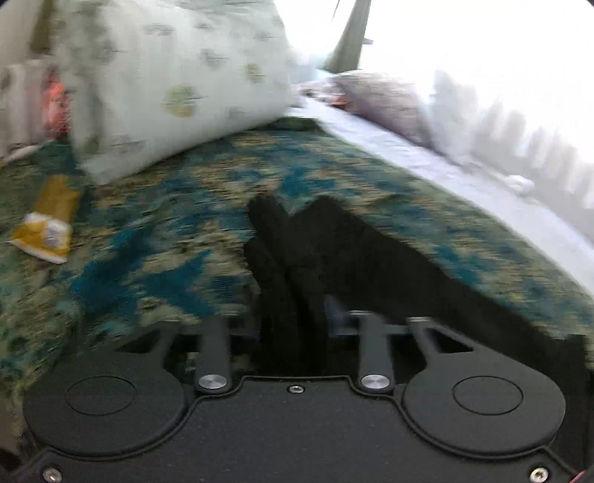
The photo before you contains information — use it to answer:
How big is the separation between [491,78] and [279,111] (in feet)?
4.495

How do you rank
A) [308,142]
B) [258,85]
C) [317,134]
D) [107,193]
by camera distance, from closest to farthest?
[107,193] < [258,85] < [308,142] < [317,134]

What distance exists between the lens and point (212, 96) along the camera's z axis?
313mm

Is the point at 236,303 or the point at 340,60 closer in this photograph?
the point at 236,303

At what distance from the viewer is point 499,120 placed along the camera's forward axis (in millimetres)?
1116

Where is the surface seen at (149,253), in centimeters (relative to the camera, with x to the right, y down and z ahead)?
(-10.3, 1.4, 17.6)

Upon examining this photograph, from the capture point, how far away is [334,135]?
0.579 metres

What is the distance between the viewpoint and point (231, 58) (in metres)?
0.338

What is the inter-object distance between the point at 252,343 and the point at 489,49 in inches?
68.85

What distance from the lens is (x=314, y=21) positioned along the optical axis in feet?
4.124

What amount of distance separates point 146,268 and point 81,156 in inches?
6.95

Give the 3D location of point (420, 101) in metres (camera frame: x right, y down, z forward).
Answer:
(0.454, -0.479, 0.853)

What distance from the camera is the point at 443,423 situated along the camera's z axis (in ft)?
0.136

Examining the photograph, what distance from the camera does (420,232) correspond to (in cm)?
30.8

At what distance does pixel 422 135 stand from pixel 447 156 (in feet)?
0.384

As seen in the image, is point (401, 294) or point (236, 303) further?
point (401, 294)

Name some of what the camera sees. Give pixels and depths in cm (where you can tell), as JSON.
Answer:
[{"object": "pants", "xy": [297, 267]}, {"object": "pale patterned pillow", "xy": [178, 82], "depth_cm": 26.2}, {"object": "yellow packet", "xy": [46, 223]}]

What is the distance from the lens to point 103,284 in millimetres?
136
